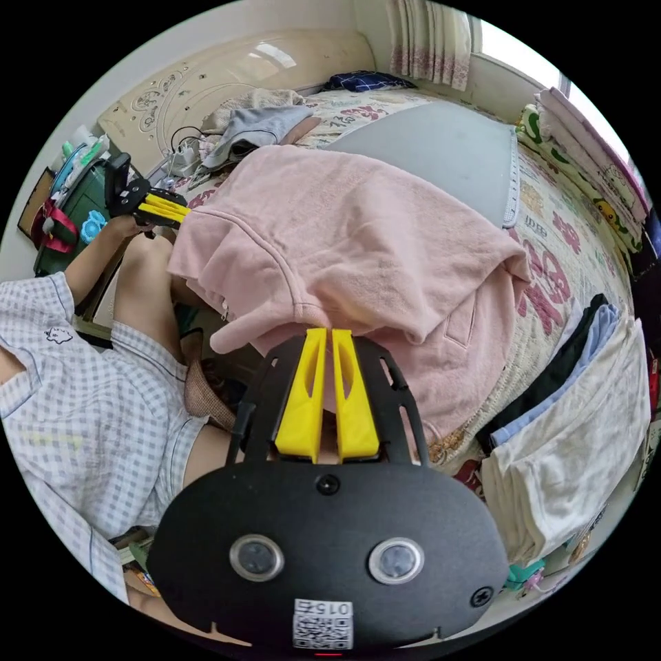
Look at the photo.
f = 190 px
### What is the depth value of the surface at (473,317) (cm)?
29.3 cm

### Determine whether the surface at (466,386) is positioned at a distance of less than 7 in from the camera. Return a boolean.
false

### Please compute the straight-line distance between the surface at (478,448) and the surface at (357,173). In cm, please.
65.3 cm

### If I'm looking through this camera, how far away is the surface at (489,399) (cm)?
28.6 cm

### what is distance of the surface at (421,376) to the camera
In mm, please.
284 mm

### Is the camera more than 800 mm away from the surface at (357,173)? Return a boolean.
false

